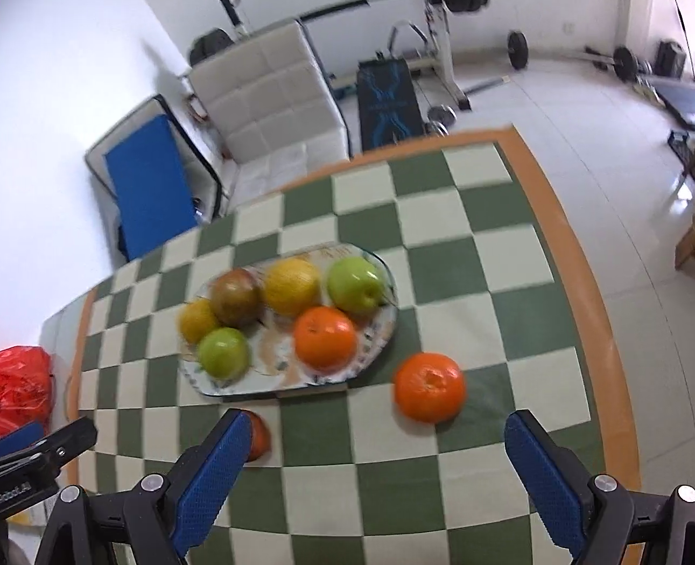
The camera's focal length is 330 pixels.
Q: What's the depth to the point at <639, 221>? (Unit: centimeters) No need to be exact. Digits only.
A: 98
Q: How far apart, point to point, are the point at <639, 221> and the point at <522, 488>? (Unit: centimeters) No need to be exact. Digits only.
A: 139
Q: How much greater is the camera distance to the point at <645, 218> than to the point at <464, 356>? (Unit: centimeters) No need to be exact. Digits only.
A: 67
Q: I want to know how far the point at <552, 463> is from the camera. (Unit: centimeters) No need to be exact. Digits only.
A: 7
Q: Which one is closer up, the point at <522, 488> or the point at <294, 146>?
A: point at <522, 488>
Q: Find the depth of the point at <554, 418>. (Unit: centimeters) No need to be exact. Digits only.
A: 24
